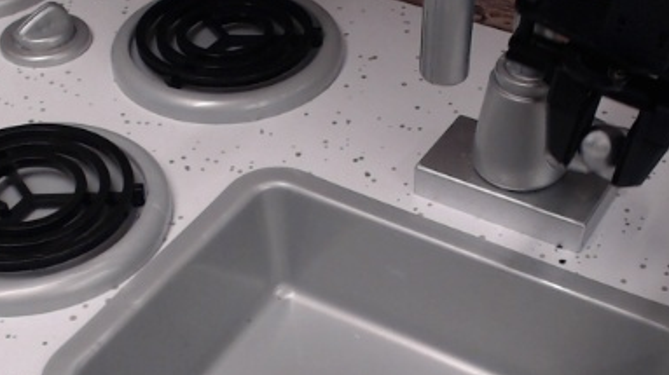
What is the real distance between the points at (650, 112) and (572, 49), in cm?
4.0
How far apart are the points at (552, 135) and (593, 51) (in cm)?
4.2
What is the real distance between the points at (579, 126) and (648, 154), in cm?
3.4
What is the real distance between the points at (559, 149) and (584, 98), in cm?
3.3
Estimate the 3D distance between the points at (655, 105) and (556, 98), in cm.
4.0
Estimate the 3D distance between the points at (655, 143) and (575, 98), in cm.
3.6
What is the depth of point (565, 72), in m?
0.418
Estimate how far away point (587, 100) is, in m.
0.435
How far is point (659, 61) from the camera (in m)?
0.395
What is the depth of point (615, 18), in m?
0.391
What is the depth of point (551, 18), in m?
0.412
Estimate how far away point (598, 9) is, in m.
0.417
